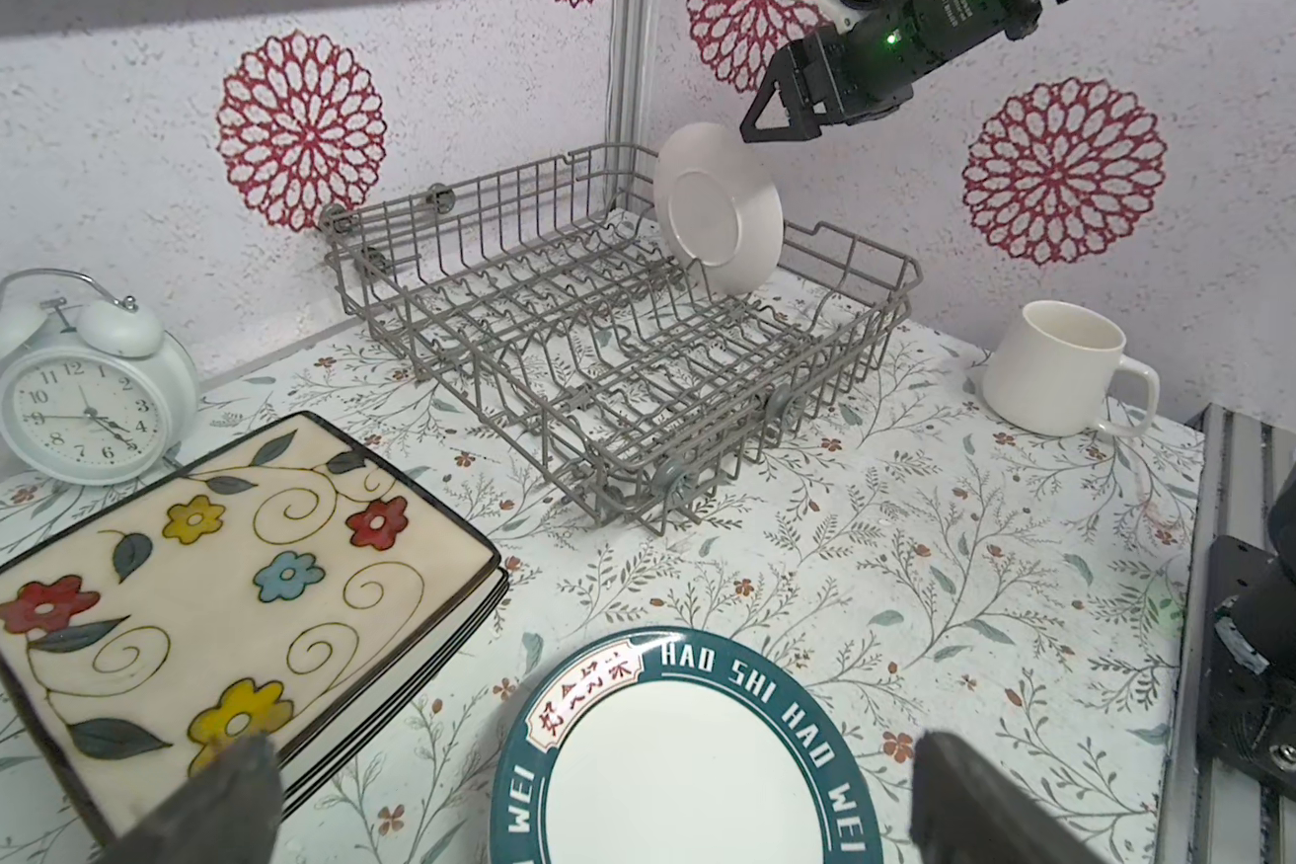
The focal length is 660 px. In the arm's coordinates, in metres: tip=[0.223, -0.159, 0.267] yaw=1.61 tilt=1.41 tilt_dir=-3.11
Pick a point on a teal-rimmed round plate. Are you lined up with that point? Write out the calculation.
Teal-rimmed round plate: pixel (687, 820)
Spot straight below the gripper: below the image
Offset right in the image ≈ 0.055 m
Offset up in the image ≈ 0.103 m
Image right, in the arm's axes = (cos(yaw), sin(yaw)) = (cos(1.61), sin(1.61)) = (-0.039, 0.999)
Image up, in the arm's axes = (-sin(yaw), cos(yaw)) = (-0.999, -0.039)
Move = offset right · image right + offset up · image up = 0.055 · (-0.039, 0.999) + 0.103 · (-0.999, -0.039) = (-0.105, 0.051) m
Goal = tip + move = (0.223, -0.159) + (-0.105, 0.051) = (0.118, -0.108) m
Distance to move = √((-0.105)² + 0.051²) = 0.117 m
Lined up (within 0.02 m)? 0.117 ≥ 0.02, so no
